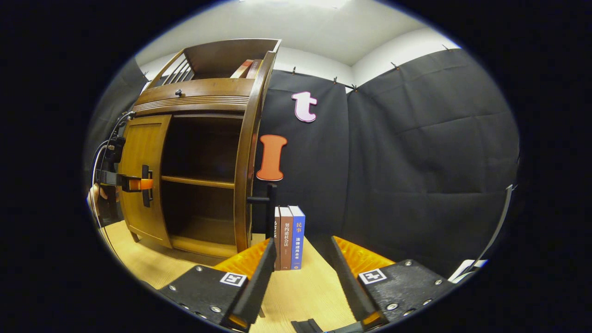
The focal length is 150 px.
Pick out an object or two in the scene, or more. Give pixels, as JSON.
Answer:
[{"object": "light wooden floor", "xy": [305, 296]}]

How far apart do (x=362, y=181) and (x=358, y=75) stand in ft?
4.506

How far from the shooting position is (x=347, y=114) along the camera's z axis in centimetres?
82.9

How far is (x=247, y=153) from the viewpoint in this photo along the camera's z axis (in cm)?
31.2

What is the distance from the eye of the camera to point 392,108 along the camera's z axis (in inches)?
22.40

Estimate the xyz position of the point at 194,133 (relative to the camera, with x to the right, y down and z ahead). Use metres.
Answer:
(-0.452, -0.179, 0.515)

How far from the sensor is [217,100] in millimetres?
301

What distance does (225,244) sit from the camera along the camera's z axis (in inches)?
13.78

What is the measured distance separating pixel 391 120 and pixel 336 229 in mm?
741

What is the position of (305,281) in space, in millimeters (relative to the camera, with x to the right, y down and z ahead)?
(26, 372, 317)

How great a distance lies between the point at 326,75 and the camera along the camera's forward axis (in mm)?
1207

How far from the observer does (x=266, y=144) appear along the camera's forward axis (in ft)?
2.454

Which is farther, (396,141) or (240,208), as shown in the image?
(396,141)

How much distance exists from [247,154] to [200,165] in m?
0.369

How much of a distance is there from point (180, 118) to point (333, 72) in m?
1.566

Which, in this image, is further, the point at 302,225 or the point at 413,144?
the point at 413,144

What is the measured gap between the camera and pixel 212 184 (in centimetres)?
30.2
